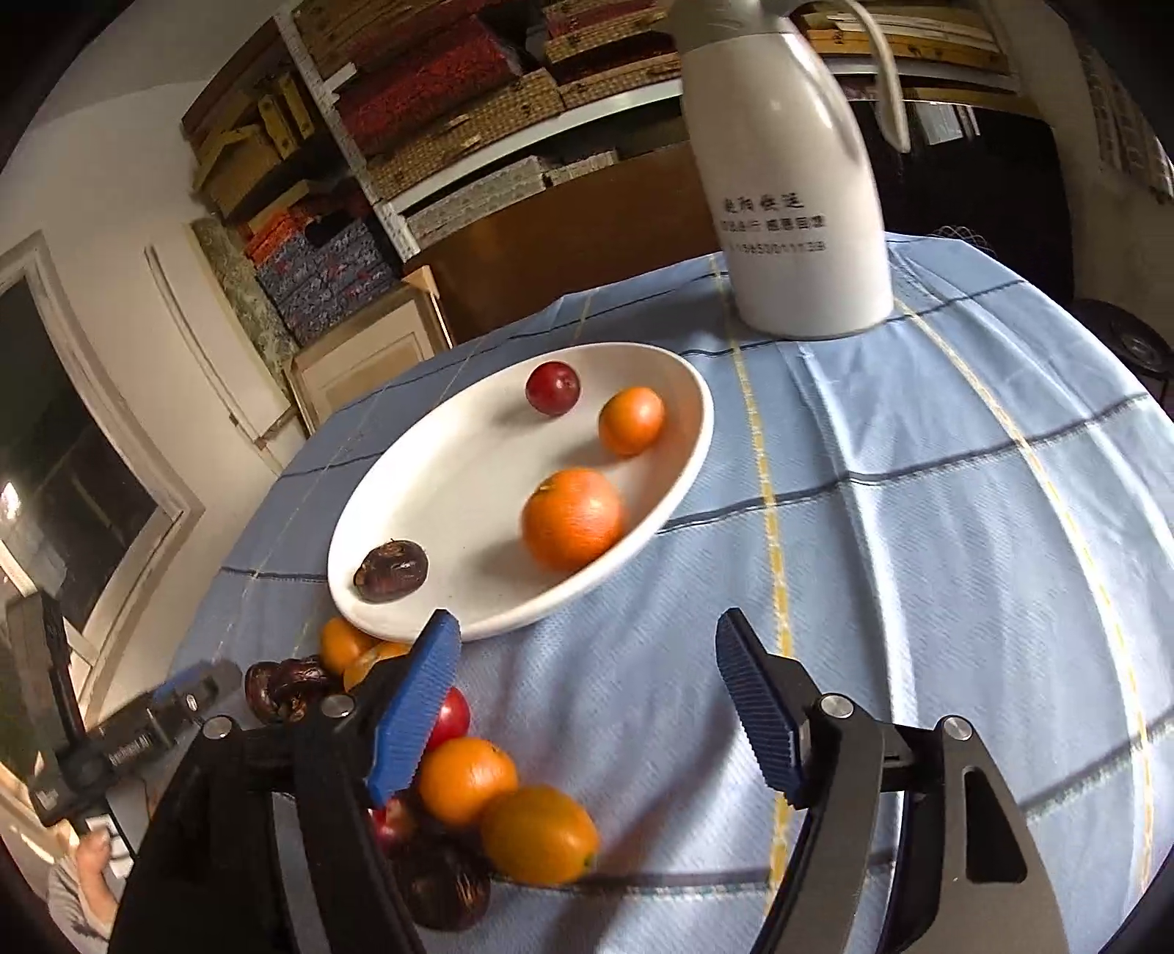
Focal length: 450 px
Query: Does nudging the red fruit at (552, 388) on its right side, as the camera sees it, move it closer or farther, relative to the white jug?
Result: Farther.
Query: Would light from a torch held at the red fruit at (552, 388) have to travel left or right across the picture to reach the white jug?
Result: Right.
Query: If the photo is cropped starting at the upper edge, would the white jug be removed before the red fruit at (552, 388)?
Result: Yes.
